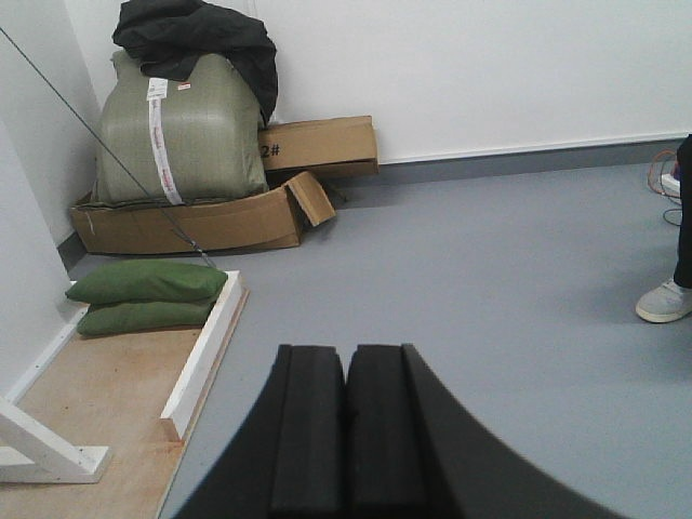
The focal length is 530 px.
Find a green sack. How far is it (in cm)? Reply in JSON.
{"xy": [131, 280], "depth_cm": 164.9}
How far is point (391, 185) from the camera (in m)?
2.545
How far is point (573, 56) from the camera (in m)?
2.213
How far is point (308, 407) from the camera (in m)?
0.105
